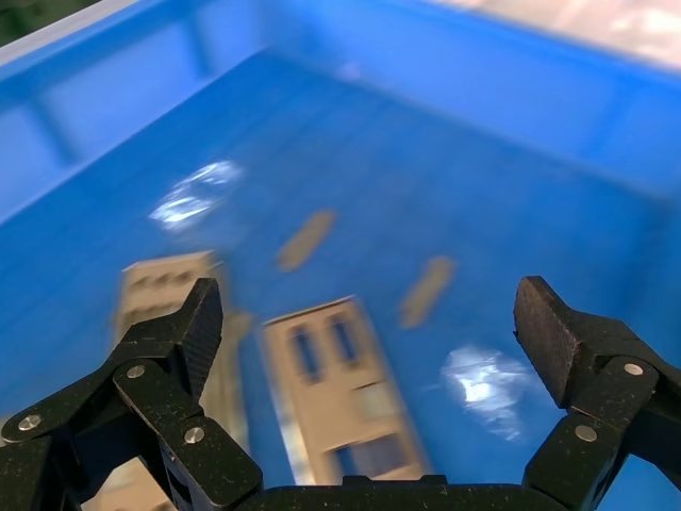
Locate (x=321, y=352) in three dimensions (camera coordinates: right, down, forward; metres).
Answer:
(-0.009, 0.046, 0.219)

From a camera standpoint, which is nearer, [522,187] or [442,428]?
[442,428]

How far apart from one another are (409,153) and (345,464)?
0.667 ft

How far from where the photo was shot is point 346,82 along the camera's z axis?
0.36m

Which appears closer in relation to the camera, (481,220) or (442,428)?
(442,428)

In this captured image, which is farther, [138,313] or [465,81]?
[465,81]

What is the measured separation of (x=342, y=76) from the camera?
1.183 feet

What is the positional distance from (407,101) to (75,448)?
0.32 m

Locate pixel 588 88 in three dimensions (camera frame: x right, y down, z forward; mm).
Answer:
(148, -100, 278)

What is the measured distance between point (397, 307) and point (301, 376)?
0.06m

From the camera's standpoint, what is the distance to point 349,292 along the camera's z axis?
0.24m

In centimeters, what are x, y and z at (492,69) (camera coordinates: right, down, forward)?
(9.8, -12.1, 30.2)

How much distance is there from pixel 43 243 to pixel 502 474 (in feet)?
0.85

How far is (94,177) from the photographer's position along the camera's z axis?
28.5 cm

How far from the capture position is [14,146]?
0.812 ft

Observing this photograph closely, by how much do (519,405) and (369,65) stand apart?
0.26 m

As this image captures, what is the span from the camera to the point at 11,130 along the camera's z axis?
24.2cm

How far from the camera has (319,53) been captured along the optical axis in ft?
1.18

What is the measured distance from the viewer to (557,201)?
28.8cm

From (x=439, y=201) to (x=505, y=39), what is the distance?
10.8cm

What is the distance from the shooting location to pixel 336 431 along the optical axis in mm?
195
